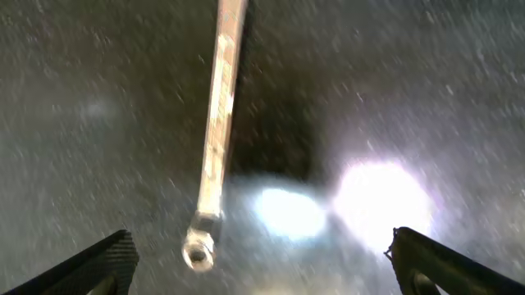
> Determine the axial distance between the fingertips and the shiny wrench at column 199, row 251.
5.1 centimetres.
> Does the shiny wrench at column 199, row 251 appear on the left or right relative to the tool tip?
Left.
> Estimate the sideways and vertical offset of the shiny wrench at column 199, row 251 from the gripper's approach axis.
4.1 centimetres to the left, 6.2 centimetres down.
